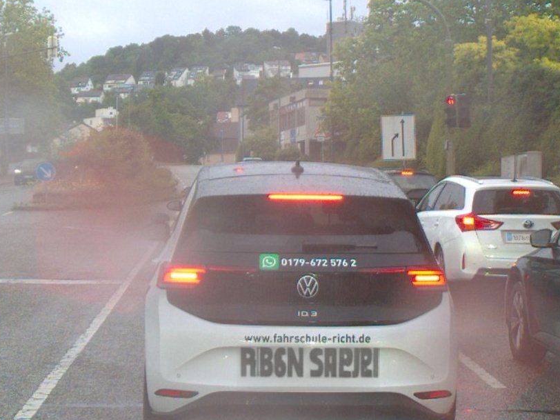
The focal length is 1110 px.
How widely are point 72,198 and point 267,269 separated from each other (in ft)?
100

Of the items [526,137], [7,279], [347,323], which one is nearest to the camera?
[347,323]

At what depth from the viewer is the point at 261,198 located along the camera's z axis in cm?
606

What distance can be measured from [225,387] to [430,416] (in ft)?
3.56

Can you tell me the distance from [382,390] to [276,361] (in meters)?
0.56

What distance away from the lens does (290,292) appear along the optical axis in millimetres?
5777

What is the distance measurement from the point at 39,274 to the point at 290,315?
10494 millimetres

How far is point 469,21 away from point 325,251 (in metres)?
49.4

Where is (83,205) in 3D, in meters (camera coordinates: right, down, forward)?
(-6.26, -0.12, 35.30)

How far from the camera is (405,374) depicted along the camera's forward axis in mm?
5786

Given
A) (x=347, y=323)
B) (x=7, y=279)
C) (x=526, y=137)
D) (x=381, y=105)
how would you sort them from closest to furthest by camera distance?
(x=347, y=323) → (x=7, y=279) → (x=526, y=137) → (x=381, y=105)

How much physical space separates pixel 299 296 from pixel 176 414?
86 centimetres

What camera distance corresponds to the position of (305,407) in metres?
5.71

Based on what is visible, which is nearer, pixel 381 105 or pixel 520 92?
pixel 520 92

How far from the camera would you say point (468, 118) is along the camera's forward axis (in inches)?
1146

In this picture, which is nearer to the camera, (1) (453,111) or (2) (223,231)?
(2) (223,231)

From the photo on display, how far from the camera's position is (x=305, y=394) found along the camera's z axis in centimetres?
573

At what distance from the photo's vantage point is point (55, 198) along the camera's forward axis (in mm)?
35453

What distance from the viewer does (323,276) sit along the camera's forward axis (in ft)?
19.1

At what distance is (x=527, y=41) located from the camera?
161 ft

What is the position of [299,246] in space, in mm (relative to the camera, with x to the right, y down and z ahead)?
(103, 182, 5800)

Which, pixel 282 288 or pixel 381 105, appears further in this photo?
pixel 381 105

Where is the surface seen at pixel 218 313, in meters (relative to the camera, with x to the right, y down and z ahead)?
(-0.32, 0.51, 5.75)
